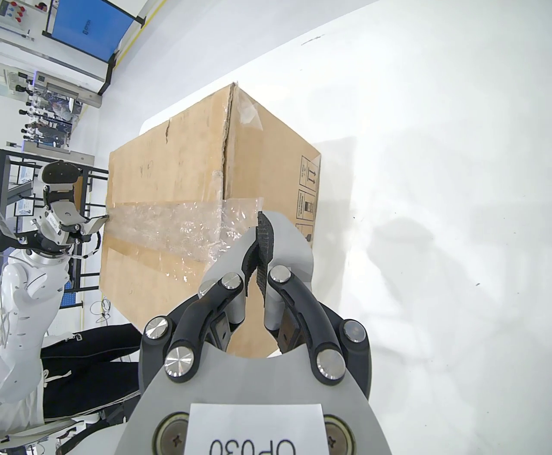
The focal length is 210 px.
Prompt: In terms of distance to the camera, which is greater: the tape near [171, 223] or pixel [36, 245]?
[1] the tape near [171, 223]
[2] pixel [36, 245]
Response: [2]

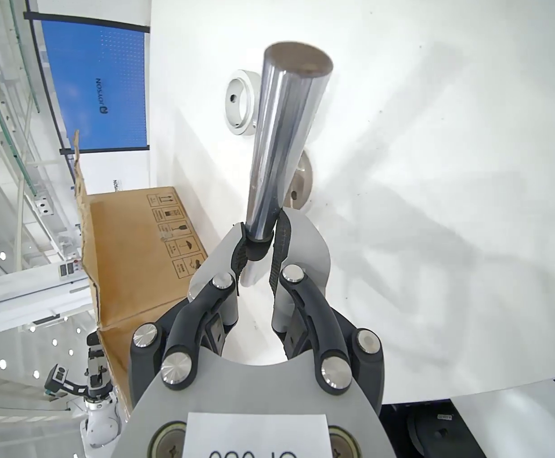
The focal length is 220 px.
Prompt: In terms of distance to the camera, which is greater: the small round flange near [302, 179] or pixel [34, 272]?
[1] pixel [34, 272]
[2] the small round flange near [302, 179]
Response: [1]

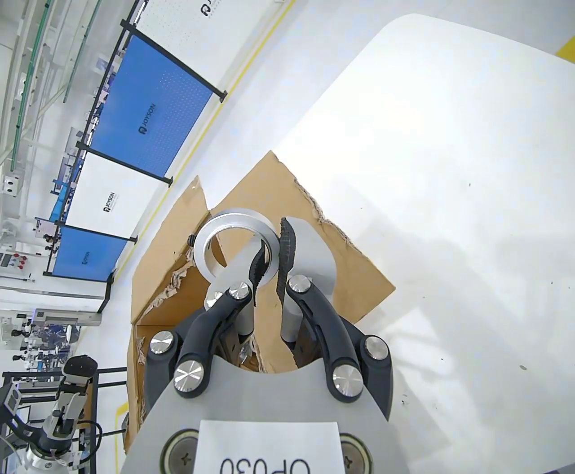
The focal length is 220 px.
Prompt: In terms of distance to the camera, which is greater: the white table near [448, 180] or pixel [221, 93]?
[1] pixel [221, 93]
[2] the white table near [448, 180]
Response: [1]

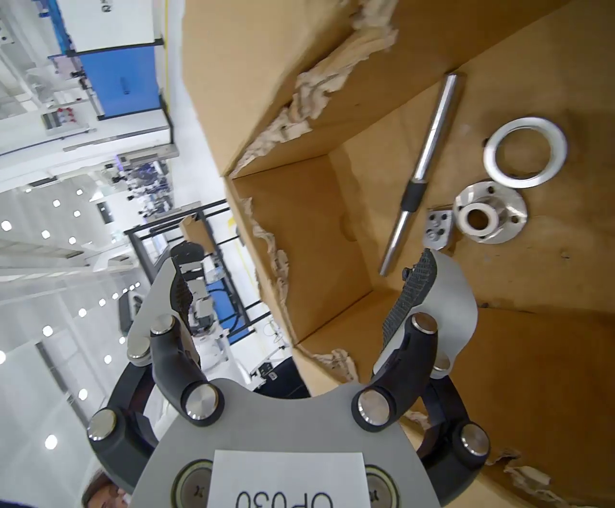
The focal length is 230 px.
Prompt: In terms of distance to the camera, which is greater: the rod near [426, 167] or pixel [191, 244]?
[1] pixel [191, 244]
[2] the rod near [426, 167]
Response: [1]

